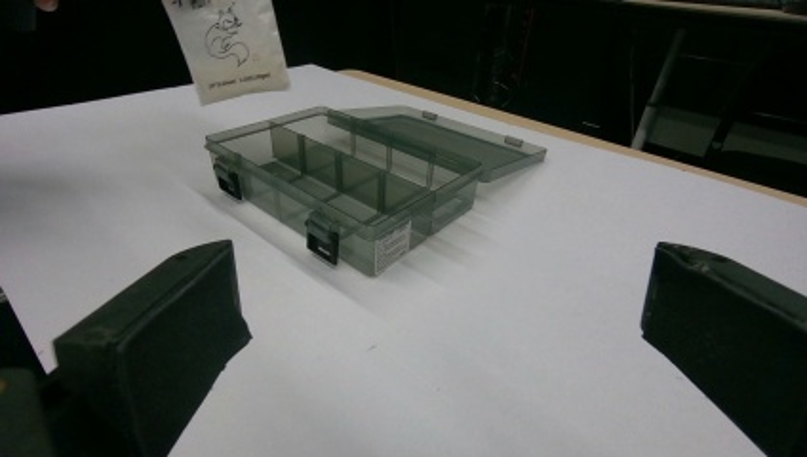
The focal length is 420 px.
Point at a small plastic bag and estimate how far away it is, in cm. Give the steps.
Position in the image: (225, 31)
Edges: (183, 52), (278, 33)
Apparent size = sqrt((278 - 183)^2 + (52 - 33)^2) = 97 px
Actual size: about 6.8 cm
Distance from the camera = focal length * actual size / apparent size = 420 * 6.8 / 97 = 29.4 cm
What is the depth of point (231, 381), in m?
0.20
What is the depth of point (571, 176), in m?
0.41
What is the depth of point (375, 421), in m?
0.19
